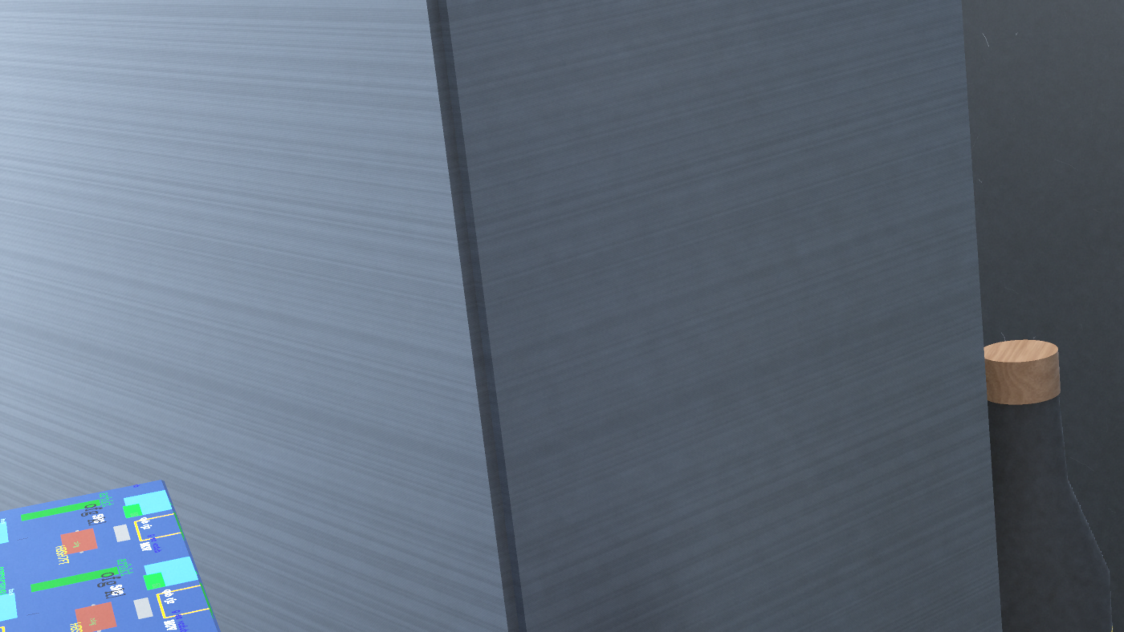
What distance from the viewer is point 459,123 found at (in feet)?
1.663

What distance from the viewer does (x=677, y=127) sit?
551mm

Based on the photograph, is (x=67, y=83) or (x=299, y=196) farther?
(x=67, y=83)

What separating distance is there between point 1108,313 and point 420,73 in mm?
734

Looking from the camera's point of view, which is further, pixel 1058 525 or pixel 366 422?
pixel 1058 525

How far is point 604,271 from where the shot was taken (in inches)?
21.31

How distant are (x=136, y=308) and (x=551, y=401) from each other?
0.609 ft

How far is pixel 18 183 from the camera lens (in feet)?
2.325

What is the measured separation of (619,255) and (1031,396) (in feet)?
0.988

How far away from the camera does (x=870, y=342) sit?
2.004ft

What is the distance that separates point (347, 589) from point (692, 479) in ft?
0.356

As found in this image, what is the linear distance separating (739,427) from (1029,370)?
24.5cm

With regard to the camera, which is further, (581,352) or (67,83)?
(67,83)

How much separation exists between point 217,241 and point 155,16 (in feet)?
0.223

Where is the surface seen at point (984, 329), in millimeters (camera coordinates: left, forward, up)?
(-250, 1226, -8)

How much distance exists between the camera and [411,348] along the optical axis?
0.542 metres

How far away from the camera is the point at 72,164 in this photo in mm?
672

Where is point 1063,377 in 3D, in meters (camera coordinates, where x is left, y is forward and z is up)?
(-0.288, 1.191, -0.035)

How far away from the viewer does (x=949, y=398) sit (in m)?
0.637

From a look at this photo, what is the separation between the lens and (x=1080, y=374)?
1.182 meters

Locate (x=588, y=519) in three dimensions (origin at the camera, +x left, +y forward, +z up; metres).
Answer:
(-0.007, 0.549, -0.054)

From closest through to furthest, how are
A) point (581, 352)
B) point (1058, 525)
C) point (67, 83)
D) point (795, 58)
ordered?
point (581, 352) < point (795, 58) < point (67, 83) < point (1058, 525)

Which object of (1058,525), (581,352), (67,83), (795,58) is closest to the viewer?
(581,352)
